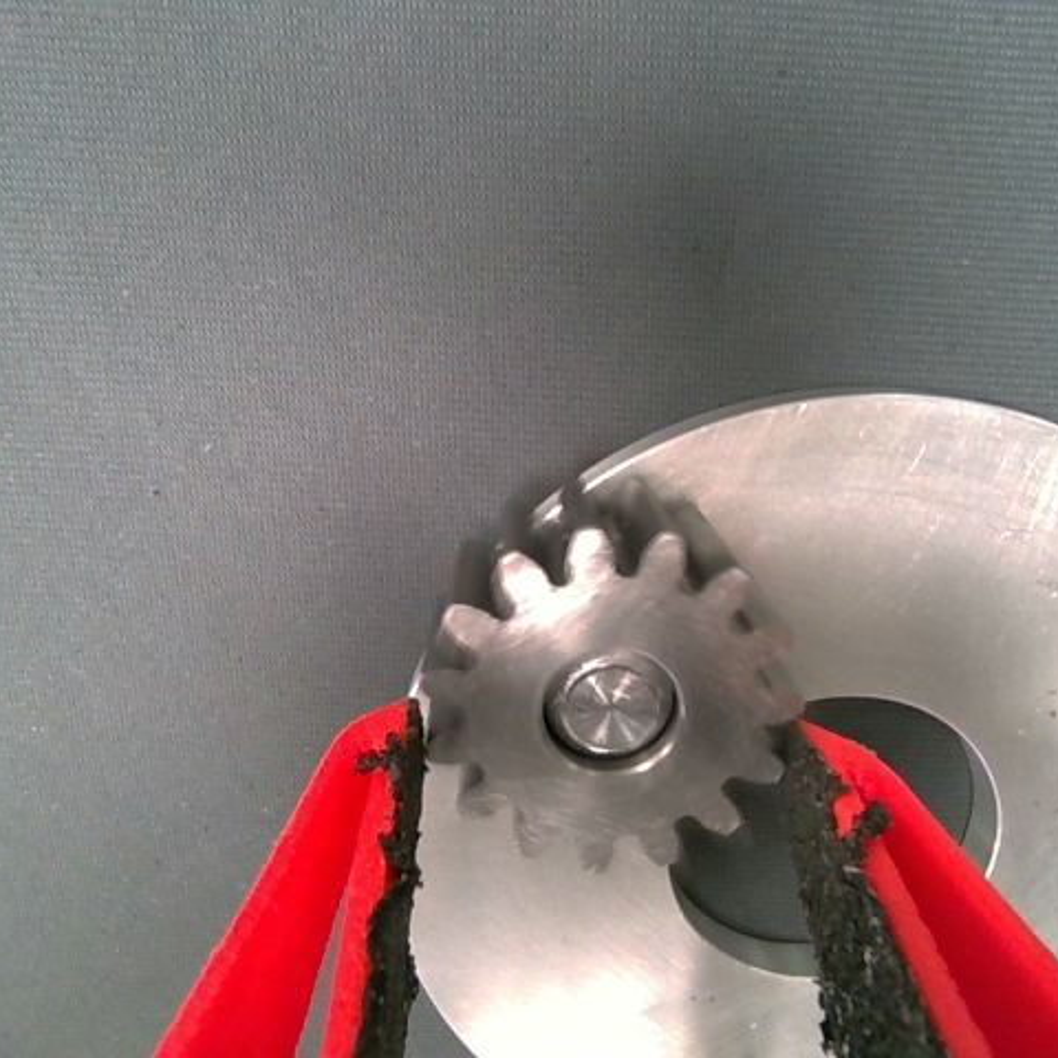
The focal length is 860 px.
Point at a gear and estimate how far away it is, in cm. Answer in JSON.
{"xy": [602, 695], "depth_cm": 9.3}
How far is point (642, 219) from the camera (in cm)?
10.9
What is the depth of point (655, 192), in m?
0.108
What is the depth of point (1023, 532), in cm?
11.3
